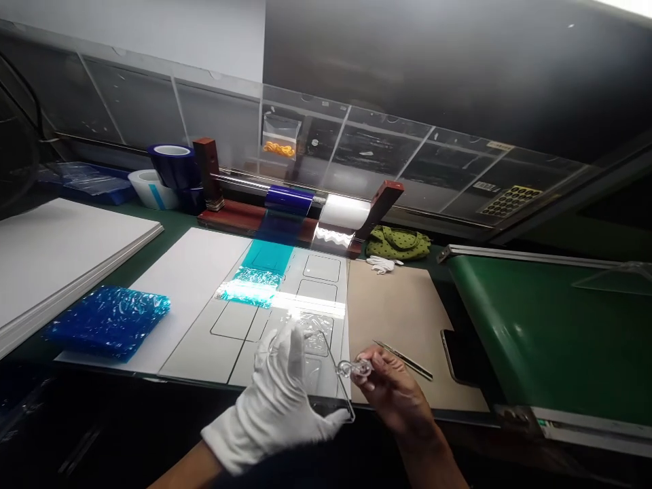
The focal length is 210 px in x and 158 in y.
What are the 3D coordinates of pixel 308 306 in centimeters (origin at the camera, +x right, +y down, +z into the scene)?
(-4.8, 22.2, 57.1)

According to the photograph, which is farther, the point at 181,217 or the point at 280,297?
the point at 181,217

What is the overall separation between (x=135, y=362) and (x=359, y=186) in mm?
852

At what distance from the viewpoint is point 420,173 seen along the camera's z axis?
65.7 centimetres

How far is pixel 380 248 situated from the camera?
2.505ft

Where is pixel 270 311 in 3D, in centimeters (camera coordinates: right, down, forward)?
(-14.3, 22.7, 53.2)

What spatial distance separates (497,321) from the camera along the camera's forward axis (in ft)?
1.546

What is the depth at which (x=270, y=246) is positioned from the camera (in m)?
0.669

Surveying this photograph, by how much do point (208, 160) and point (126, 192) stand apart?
419 millimetres

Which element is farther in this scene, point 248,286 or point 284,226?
point 284,226

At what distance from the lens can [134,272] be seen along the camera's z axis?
0.556m

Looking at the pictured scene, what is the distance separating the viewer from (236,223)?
677 mm

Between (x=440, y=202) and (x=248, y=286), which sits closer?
(x=248, y=286)

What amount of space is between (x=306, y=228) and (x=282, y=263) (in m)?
0.169

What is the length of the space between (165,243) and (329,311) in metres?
0.562

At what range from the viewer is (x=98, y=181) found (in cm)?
66.2

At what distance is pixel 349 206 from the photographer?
621 millimetres

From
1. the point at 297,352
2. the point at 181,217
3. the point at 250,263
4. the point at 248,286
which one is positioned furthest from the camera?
the point at 181,217

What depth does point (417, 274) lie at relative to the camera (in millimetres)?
778

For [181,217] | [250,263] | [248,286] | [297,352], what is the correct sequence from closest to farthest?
[297,352] → [248,286] → [250,263] → [181,217]

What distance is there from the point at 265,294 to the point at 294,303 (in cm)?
8.4

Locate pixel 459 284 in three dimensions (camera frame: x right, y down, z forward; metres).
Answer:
(0.351, 0.139, 0.579)

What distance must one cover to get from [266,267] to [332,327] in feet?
0.930
